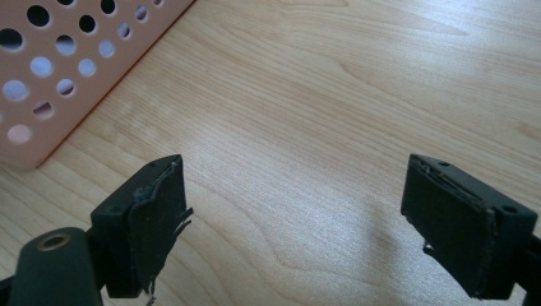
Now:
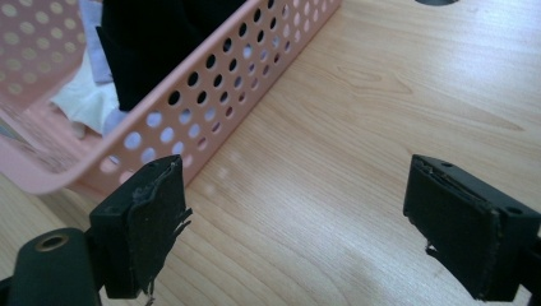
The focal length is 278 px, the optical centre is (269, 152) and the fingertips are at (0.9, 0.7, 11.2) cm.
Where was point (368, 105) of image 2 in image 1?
[297, 21]
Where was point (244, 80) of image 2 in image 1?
out of view
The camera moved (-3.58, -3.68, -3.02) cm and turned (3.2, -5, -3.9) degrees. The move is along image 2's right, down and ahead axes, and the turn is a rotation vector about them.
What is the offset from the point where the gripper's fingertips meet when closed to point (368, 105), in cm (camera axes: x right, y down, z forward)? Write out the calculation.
Match in image 1: (297, 21)
Lens distortion: small
Corrected for the turn = (297, 21) rotated by (-3.2, 5, 3.9) degrees = (329, 41)
Parallax in y = 41 - 105 = -64 px
Pixels from centre = 41 - 152 = -111 px
Depth = (focal length * move down - pixels from centre * move ahead) / parallax = (278 * (-3.68) - (-111) * (-3.02)) / (-64) = (-1023.04 - 335.22) / (-64) = -1358.26 / (-64) = 21.2 cm
Right of the camera = (x - centre x) * depth / focal length = (368 - 269) * 21.2 / 278 = 7.5 cm
Down from the camera = (y - centre y) * depth / focal length = (105 - 152) * 21.2 / 278 = -3.6 cm
Offset = (right, down, depth) - fingertips = (7.5, -3.6, 21.2) - (0.9, 0.7, 11.2) = (6.6, -4.3, 10.0) cm
Between the fingers? no
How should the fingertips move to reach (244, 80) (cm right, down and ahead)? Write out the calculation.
Match in image 1: out of view, so can't triangulate
Estimated depth ≈ 19.4 cm
Right of the camera = (x - centre x) * depth / focal length = (244 - 269) * 19.4 / 278 = -1.7 cm
Down from the camera = (y - centre y) * depth / focal length = (80 - 152) * 19.4 / 278 = -5.0 cm
Offset = (right, down, depth) - fingertips = (-1.7, -5.0, 19.4) - (0.9, 0.7, 11.2) = (-2.6, -5.7, 8.2) cm
Between the fingers? no
